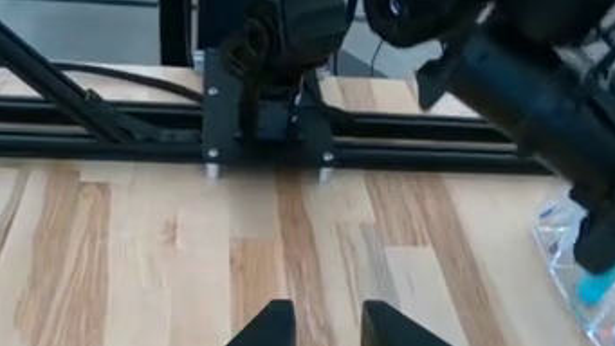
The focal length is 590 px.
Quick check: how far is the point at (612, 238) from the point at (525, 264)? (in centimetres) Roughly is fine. I'd say 22 cm.
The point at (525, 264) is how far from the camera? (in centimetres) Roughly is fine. The depth is 51 cm.
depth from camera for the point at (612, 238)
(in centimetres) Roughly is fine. It's about 30 cm away.
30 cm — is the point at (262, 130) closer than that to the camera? no
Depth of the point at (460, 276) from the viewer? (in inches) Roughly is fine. That's 19 in.
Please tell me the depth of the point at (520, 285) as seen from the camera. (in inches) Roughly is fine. 19 in or so.
